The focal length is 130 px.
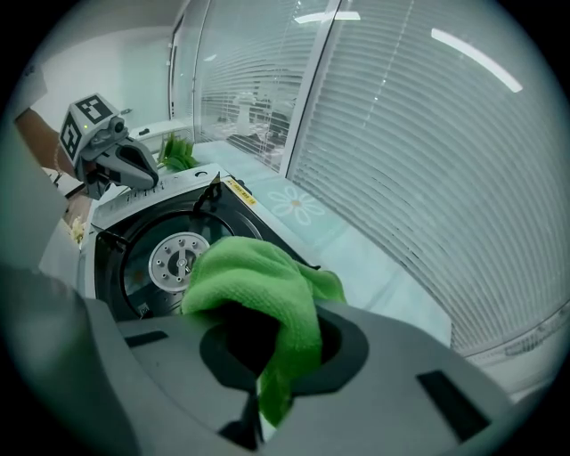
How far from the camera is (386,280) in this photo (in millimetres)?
255

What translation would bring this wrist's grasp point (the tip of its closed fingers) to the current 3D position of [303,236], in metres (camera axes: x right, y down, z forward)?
(0.042, -0.035, 0.183)

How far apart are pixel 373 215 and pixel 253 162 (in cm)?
44.9

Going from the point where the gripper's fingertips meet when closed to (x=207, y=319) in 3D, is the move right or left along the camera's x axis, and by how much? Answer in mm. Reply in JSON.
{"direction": "left", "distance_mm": 41}

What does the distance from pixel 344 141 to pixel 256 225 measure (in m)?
0.315

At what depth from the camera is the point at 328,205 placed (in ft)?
1.339

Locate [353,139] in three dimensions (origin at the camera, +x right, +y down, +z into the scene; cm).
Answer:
(16.3, -21.9, 27.8)

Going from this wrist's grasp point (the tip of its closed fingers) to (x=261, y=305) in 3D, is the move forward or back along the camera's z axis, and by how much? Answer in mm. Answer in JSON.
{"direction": "back", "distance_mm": 37}

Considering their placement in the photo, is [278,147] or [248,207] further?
[278,147]

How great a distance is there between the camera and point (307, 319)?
0.234ft

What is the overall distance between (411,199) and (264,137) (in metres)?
0.515

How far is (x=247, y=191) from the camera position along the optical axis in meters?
0.216

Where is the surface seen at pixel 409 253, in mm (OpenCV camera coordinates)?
(329, 68, 286)

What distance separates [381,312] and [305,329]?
0.780 feet

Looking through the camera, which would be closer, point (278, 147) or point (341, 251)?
point (341, 251)

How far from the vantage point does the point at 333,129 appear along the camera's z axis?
11.70 inches

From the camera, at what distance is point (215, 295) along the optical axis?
0.237 ft

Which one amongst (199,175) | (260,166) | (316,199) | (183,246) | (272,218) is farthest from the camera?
(260,166)

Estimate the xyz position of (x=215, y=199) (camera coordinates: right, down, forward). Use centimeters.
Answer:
(-10.4, -4.1, 17.9)

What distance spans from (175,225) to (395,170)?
1.363ft

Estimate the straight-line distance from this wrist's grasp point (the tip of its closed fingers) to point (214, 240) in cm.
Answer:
9.0

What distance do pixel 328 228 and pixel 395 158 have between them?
23.0 cm

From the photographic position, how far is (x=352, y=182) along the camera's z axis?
12.99 inches

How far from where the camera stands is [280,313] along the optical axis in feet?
0.227

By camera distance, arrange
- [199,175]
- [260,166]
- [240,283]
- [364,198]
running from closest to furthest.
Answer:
1. [240,283]
2. [199,175]
3. [364,198]
4. [260,166]

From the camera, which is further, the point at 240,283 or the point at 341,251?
the point at 341,251

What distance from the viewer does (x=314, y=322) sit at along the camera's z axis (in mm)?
72
